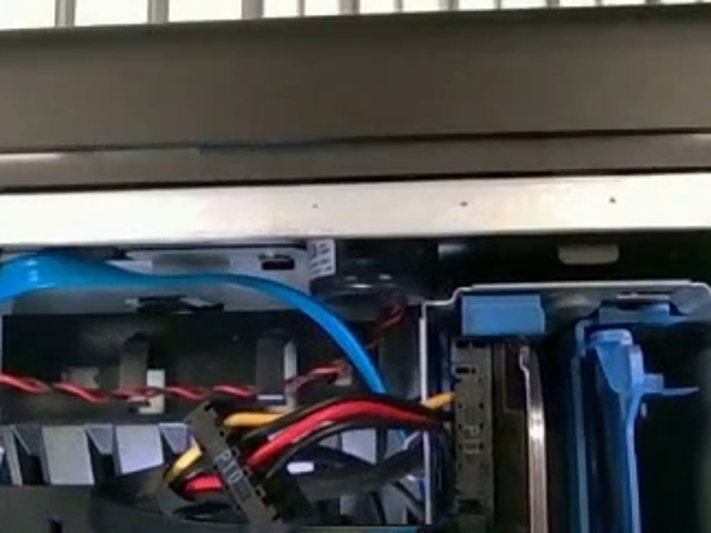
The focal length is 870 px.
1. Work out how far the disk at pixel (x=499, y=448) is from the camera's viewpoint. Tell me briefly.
About 17.5 centimeters.
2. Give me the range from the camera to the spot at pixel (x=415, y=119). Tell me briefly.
16.7 centimeters, roughly.
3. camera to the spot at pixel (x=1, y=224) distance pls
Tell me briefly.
Close to 17.4 centimeters.
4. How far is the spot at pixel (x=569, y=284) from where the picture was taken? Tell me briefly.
Around 17.3 centimeters.
